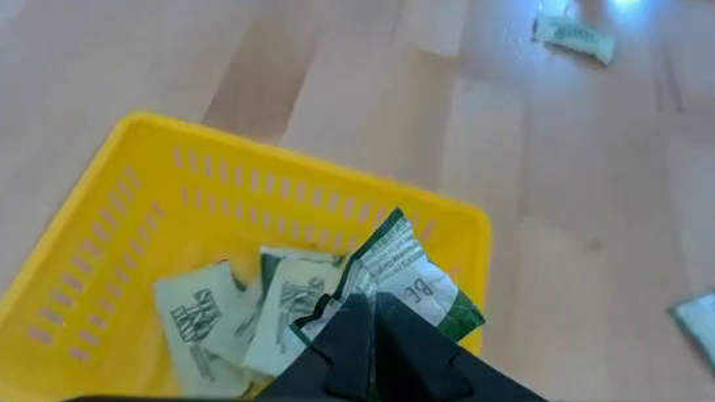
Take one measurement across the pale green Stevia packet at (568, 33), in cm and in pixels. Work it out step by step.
True span: about 5.9 cm
Opposite edges: (536, 22), (613, 50)
Apparent span = sqrt((613 - 536)^2 + (50 - 22)^2) = 82 px
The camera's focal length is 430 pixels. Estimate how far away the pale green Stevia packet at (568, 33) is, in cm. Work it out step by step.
Depth = focal length * true span / apparent span = 430 * 5.9 / 82 = 30.9 cm
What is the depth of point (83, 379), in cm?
16.6
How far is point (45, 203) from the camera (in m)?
0.212
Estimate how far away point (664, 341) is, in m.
0.209
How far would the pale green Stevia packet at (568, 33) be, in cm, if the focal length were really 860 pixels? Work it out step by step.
Depth = focal length * true span / apparent span = 860 * 5.9 / 82 = 61.9 cm
